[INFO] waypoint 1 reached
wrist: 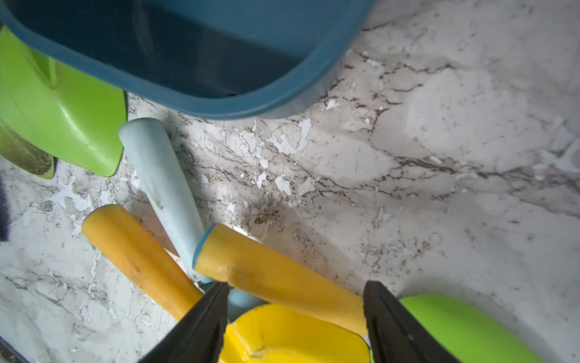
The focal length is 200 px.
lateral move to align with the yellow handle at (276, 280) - left 0.8 cm
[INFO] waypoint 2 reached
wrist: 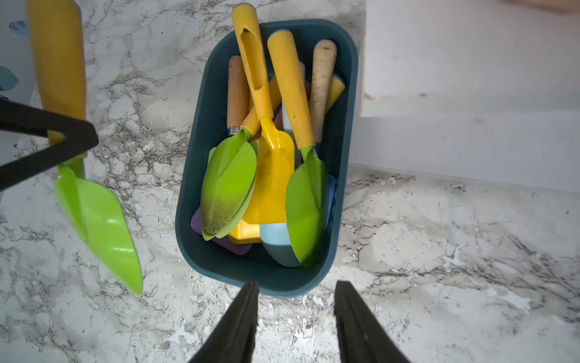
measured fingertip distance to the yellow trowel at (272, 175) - 12.4 cm
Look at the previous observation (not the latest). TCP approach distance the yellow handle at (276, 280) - 1.0 cm
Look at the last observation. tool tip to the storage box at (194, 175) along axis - 13.2 cm
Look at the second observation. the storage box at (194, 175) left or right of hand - left
